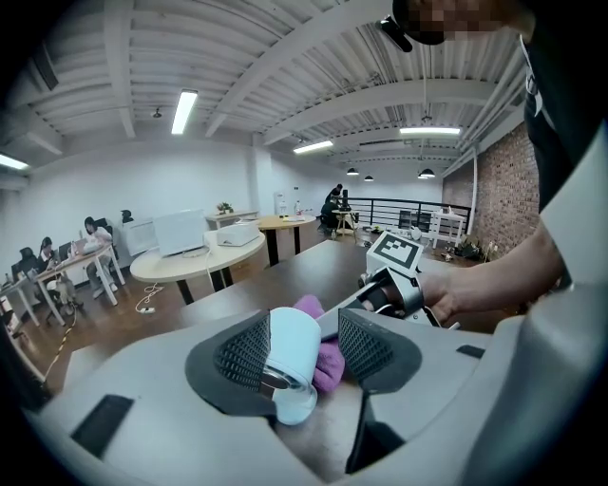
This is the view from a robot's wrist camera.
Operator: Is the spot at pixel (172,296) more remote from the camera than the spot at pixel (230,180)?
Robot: No.
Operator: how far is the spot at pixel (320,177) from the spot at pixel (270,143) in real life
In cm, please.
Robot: About 227 cm.
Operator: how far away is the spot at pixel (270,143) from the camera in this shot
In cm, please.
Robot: About 339 cm.
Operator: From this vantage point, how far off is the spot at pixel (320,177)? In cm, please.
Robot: 505 cm, roughly.
